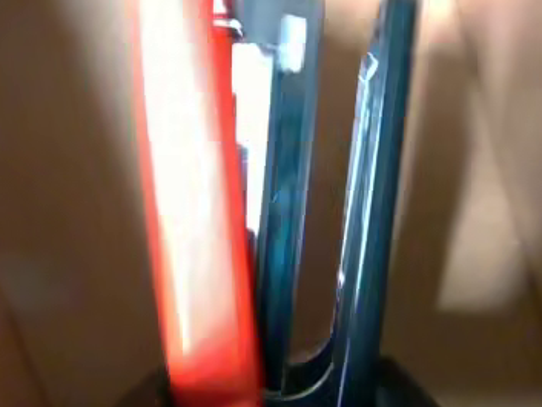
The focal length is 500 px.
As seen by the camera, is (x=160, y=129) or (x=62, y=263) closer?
(x=160, y=129)

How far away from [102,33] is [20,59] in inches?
0.80

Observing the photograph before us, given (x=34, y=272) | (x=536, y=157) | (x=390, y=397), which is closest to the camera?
(x=390, y=397)

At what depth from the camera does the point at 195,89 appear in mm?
75

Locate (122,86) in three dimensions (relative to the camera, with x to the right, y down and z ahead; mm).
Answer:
(-35, -28, 120)

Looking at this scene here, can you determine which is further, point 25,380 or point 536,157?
point 25,380

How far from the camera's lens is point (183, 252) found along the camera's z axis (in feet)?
0.255

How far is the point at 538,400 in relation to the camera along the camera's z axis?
5.05 inches

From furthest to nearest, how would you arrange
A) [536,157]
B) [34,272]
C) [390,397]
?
[34,272] > [536,157] > [390,397]

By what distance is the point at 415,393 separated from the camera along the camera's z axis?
0.249ft

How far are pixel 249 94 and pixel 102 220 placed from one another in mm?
62

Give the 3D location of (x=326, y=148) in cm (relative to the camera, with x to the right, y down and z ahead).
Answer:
(1.3, -1.3, 12.1)

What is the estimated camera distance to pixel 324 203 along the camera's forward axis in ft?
0.400

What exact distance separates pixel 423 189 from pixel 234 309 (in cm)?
6.4

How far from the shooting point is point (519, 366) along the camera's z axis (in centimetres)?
12.7

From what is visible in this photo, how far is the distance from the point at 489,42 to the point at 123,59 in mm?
83

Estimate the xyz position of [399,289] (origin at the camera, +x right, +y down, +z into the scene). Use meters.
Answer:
(0.033, 0.022, 0.125)

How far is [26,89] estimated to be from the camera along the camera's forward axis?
120mm

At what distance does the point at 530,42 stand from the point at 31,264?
0.403 feet

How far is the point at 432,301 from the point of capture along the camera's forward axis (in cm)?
12.5

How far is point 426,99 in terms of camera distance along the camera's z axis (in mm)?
119

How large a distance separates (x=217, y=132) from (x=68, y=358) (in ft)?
0.280

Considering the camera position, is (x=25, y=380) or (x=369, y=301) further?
(x=25, y=380)
